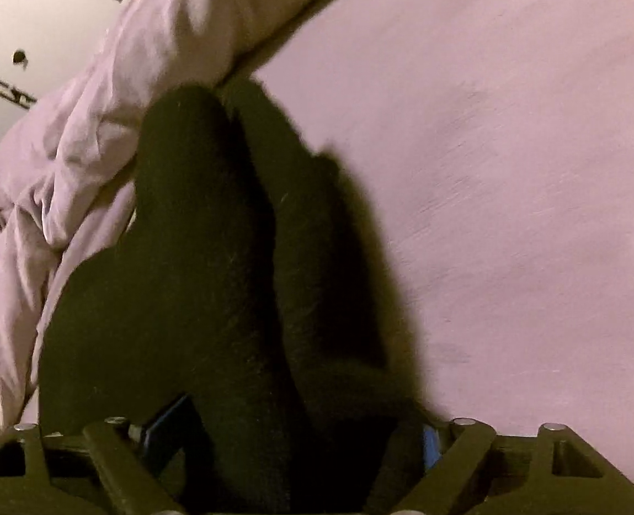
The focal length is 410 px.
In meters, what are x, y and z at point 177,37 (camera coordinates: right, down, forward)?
(-0.123, -0.206, 0.326)

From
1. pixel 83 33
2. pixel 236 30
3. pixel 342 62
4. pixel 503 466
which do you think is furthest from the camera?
pixel 83 33

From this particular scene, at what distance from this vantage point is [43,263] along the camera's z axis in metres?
0.510

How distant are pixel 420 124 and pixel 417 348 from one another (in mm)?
106

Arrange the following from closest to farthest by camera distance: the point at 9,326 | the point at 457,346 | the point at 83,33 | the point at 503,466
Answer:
the point at 503,466 → the point at 457,346 → the point at 9,326 → the point at 83,33

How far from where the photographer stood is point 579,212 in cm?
12.1

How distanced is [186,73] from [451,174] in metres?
0.305

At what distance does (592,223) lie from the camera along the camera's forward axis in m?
0.116

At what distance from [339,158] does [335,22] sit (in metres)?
0.159

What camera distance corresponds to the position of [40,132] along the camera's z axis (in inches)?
24.09

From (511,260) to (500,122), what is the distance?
63 millimetres

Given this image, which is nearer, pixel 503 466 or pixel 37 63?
pixel 503 466

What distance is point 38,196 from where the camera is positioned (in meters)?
0.496

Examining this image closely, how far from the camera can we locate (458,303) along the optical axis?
0.140 meters

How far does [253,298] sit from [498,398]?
0.087m

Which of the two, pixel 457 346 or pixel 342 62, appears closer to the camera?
pixel 457 346

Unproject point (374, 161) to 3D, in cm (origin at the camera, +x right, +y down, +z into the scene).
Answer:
(2.9, -4.7, 19.8)

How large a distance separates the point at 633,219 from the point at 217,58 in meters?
0.369

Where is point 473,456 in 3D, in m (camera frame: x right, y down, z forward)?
(0.033, 0.040, 0.073)

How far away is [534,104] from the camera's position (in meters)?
0.148

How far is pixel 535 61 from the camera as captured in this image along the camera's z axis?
0.503 feet

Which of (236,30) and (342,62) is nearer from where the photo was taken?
(342,62)

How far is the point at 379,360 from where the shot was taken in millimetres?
148
